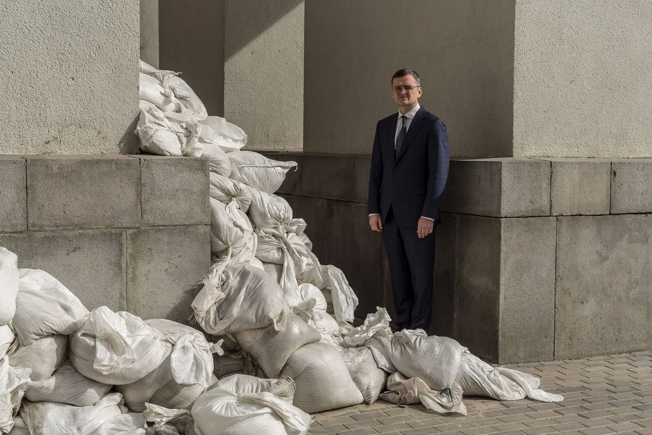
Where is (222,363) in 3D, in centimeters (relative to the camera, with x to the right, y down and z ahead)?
(-61, 87, 481)

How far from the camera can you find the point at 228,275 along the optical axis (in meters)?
4.88

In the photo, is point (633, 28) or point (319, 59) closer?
point (633, 28)

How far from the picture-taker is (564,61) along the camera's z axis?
6066 millimetres

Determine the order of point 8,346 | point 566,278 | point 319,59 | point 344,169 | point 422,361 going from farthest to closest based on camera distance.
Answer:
point 319,59 → point 344,169 → point 566,278 → point 422,361 → point 8,346

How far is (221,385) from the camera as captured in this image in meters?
4.32

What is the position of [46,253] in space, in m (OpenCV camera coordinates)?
(-1.55, 0.20, 4.50)

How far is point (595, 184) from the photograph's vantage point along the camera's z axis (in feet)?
19.3

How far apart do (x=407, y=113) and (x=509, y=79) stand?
0.77 meters

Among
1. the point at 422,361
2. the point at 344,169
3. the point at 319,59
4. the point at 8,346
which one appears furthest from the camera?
the point at 319,59

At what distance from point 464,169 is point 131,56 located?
2454 mm

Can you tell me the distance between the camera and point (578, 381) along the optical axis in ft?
17.5

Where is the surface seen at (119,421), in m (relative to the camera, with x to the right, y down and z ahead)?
(-1.05, 1.04, 4.14)

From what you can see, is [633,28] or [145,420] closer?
[145,420]

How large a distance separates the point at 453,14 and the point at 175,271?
317 centimetres

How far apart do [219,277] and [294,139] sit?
499 centimetres

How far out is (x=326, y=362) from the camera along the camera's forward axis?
461 centimetres

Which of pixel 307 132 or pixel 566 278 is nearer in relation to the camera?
pixel 566 278

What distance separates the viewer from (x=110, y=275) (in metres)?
4.67

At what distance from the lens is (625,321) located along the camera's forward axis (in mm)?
6109

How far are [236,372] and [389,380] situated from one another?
931mm

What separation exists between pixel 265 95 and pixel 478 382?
17.3ft

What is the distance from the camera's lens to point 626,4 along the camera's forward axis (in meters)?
6.28
